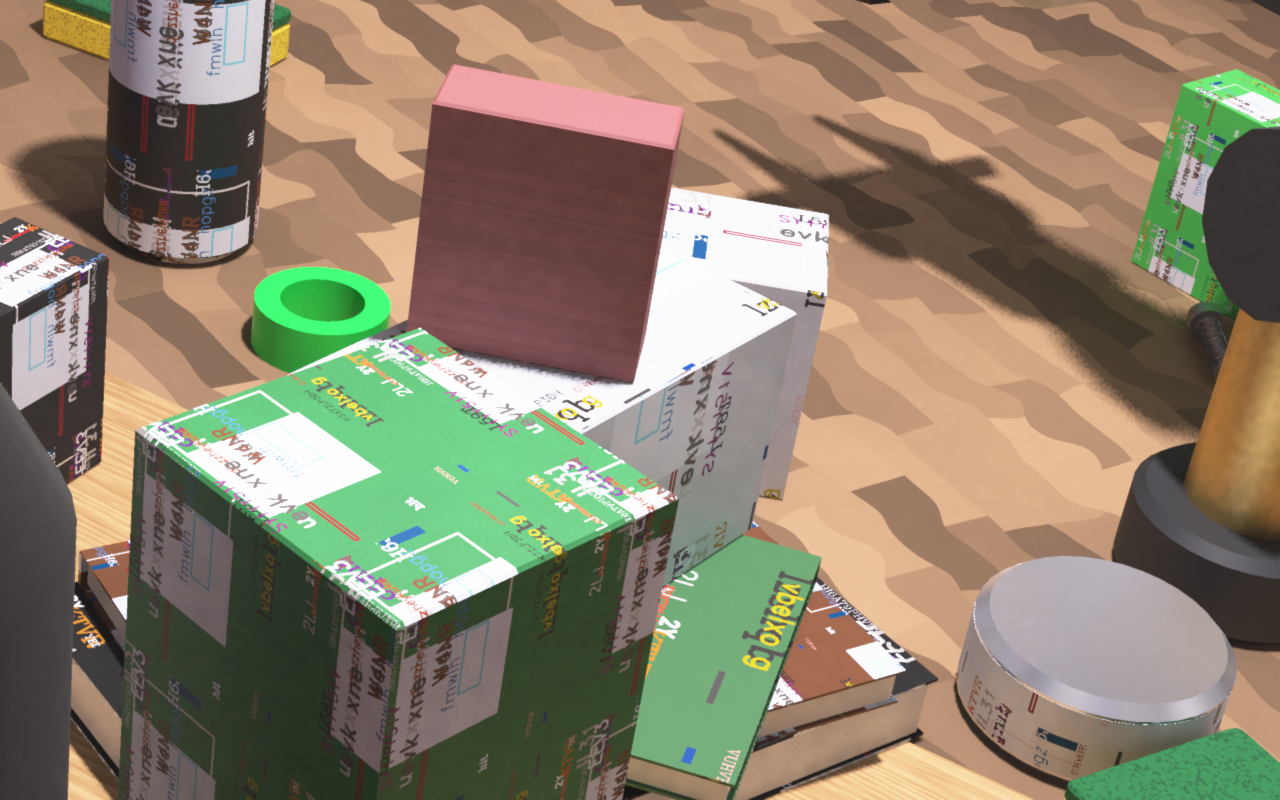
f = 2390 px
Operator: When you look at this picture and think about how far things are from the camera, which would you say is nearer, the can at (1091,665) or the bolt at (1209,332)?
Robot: I'd say the can.
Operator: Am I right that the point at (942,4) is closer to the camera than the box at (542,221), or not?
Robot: Nope
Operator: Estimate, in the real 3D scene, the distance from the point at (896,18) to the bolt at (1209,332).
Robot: About 34.8cm.
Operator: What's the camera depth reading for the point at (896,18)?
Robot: About 128.4cm from the camera.
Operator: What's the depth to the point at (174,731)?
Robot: It's about 48.4cm away.
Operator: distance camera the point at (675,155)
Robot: Estimated at 64.7cm.
